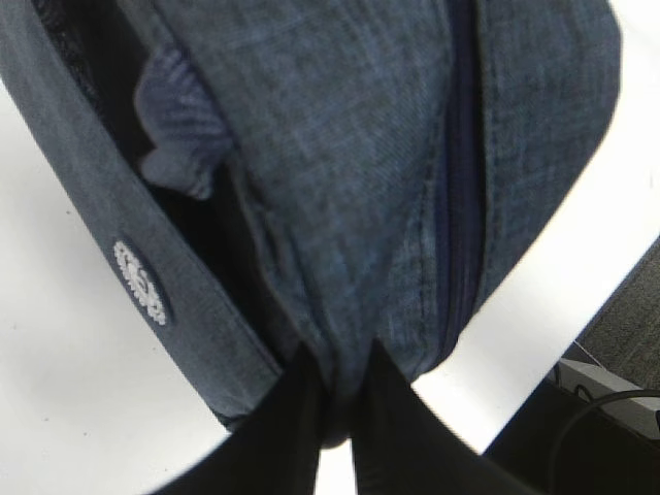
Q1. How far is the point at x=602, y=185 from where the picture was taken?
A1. 312 mm.

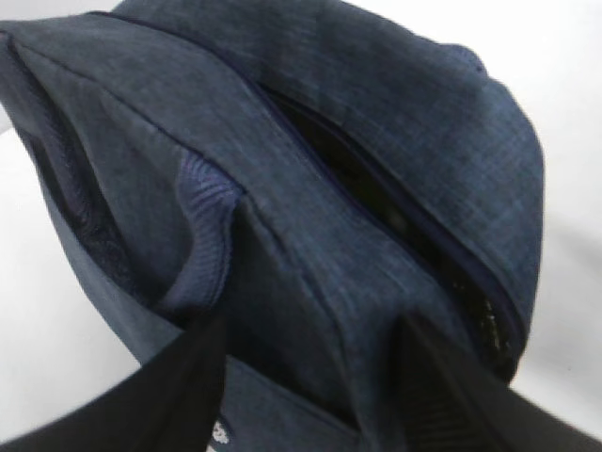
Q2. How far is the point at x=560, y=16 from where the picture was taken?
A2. 428 mm.

